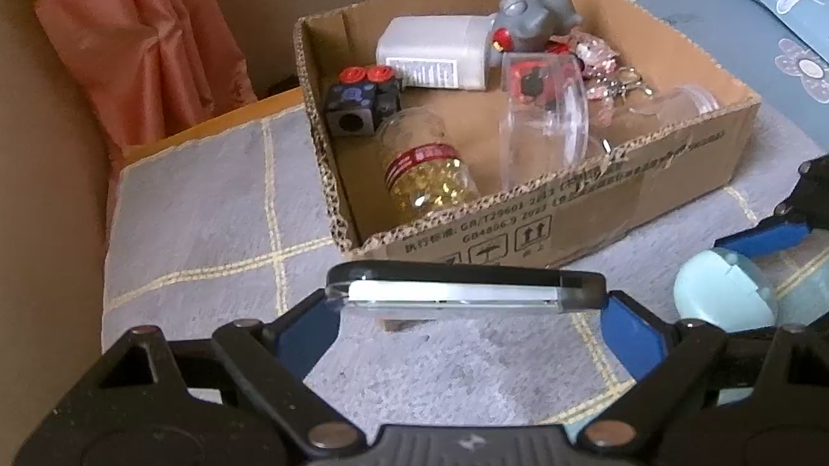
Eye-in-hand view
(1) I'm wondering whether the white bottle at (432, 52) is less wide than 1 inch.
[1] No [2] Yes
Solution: 1
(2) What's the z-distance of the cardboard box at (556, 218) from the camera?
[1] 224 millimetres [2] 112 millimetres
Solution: 1
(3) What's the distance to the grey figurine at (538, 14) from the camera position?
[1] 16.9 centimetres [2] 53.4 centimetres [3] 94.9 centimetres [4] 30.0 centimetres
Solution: 4
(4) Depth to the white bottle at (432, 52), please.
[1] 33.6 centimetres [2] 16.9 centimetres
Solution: 1
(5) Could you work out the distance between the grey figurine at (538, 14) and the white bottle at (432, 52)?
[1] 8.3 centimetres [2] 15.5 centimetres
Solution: 1
